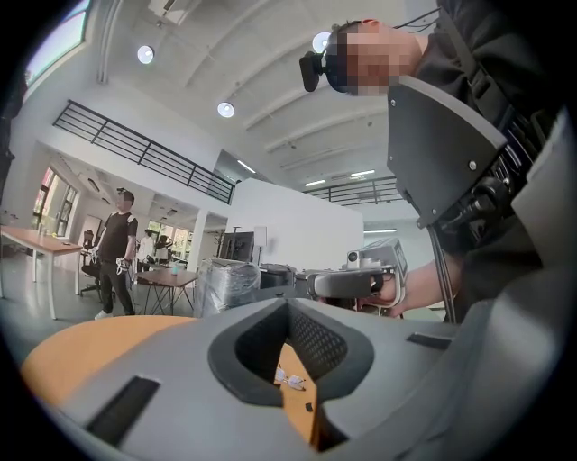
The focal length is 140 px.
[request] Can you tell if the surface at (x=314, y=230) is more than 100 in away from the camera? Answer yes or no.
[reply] yes
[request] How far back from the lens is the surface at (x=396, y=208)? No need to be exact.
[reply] 388 cm or so.
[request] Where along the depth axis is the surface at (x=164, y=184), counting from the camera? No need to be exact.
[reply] About 360 cm.
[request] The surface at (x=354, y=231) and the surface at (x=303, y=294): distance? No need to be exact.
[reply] Best guess: 176 cm.
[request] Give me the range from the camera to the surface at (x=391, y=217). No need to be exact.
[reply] Around 392 cm.
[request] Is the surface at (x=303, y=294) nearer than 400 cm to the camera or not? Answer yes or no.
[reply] yes
